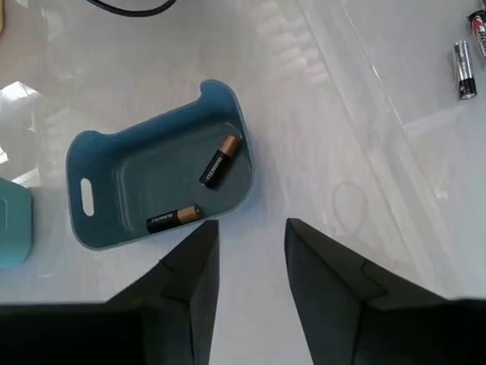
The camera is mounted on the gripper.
[request] How much left-right adjustment before the fingers are lined up with the green tray seen at x=0, y=228? In mm, please. Roughly is fine.
[reply] left by 219
[request] Along the approach axis only, how far from the fingertips to the green tray seen at x=0, y=228? In mm, please. Roughly is fine.
[reply] 178
